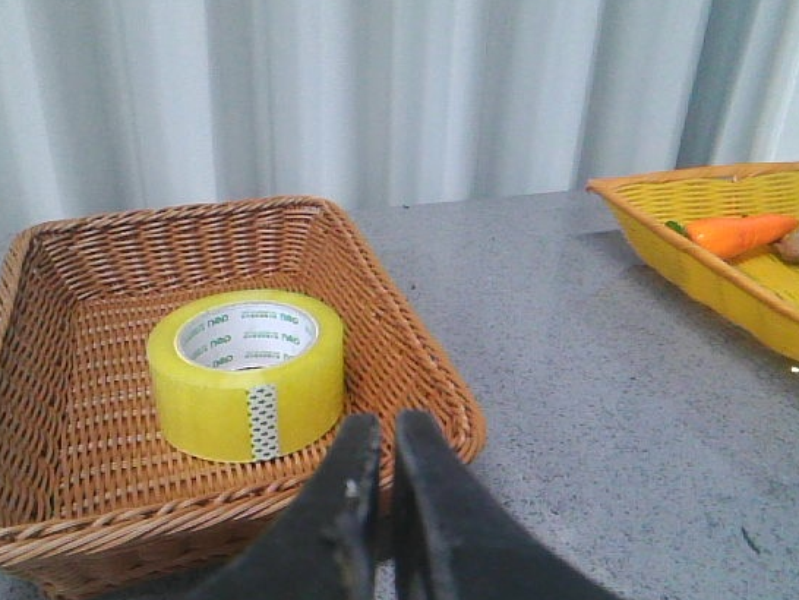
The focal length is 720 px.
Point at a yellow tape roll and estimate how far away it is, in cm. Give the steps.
Position in the image: (255, 400)
Edges: (153, 386), (342, 365)
Apparent size = √((342 − 153)² + (386 − 365)²) = 190 px
Actual size ≈ 10.2 cm
Depth = focal length × actual size / apparent size = 720 × 10.2 / 190 = 38.7 cm
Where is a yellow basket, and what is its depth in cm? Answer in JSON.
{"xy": [795, 308], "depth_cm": 46.0}
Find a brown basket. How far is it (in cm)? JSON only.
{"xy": [59, 488], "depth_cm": 36.9}
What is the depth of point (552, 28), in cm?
76.4
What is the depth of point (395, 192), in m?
0.819
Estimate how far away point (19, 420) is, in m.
0.374
